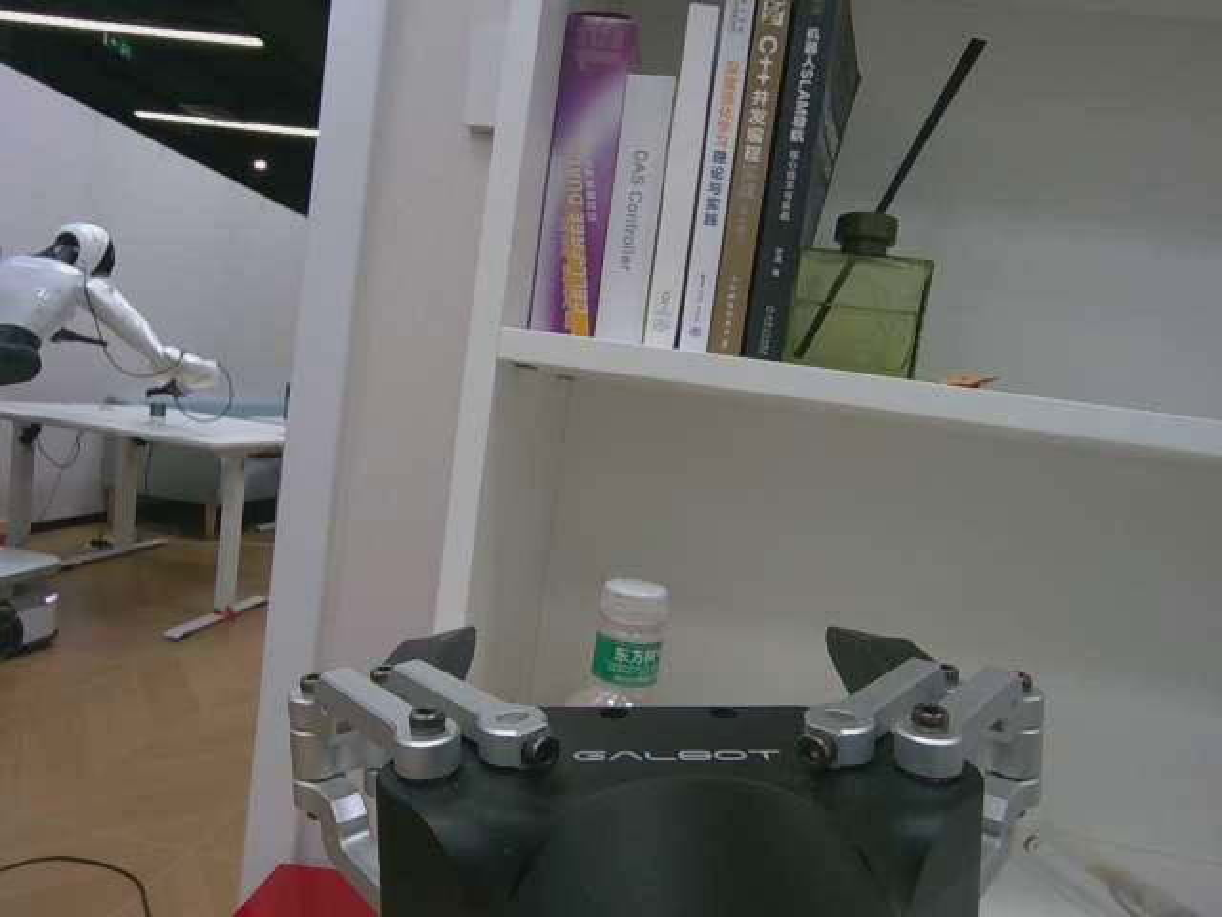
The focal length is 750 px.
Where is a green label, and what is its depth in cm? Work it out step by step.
Position in the image: (625, 663)
Edge pixels: (595, 656), (657, 666)
Span in the image = sqrt((657 - 595)^2 + (666 - 656)^2) = 63 px
Physical span: about 3.8 cm
Distance = focal length * physical span / span in the image = 750 * 3.8 / 63 = 45.2 cm
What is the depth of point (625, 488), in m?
0.655
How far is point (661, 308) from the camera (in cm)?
45.9
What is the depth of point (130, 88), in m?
4.626
